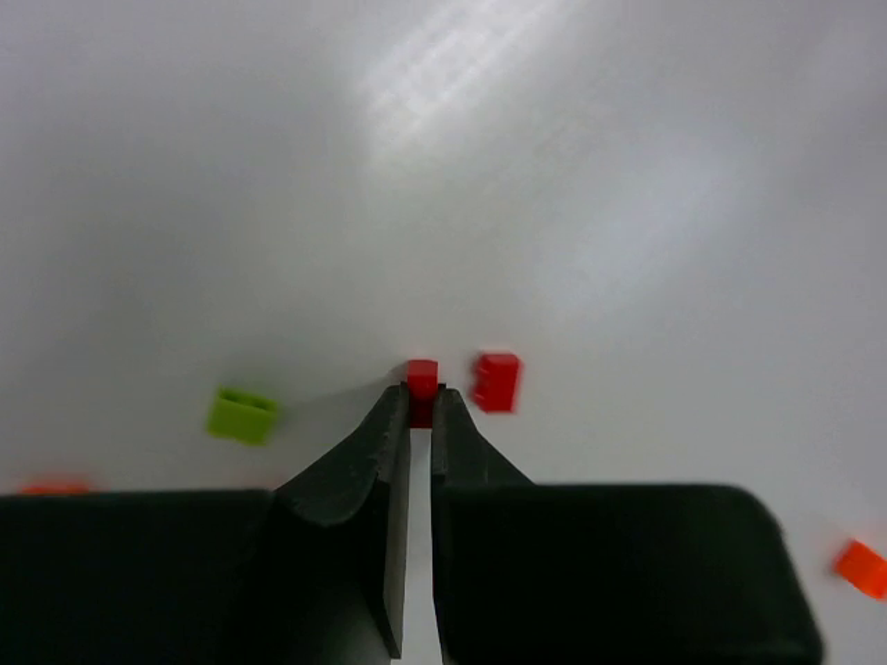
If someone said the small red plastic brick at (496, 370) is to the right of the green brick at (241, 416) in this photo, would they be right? Yes.
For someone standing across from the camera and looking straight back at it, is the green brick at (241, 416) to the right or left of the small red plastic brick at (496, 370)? Right.
